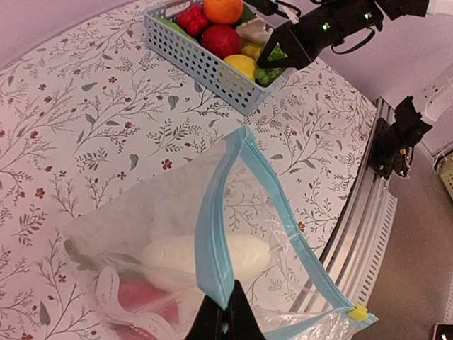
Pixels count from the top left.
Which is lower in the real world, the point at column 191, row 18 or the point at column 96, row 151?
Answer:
It's the point at column 96, row 151.
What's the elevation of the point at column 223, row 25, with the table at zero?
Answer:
It's 0.092 metres up.
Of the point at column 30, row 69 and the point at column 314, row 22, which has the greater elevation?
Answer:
It's the point at column 314, row 22.
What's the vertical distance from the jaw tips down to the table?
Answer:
The drop is 0.219 metres.
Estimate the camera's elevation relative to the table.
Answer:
The camera is at 0.322 metres.
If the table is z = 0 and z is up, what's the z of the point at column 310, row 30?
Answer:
It's 0.192 metres up.
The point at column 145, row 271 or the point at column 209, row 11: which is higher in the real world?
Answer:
It's the point at column 209, row 11.
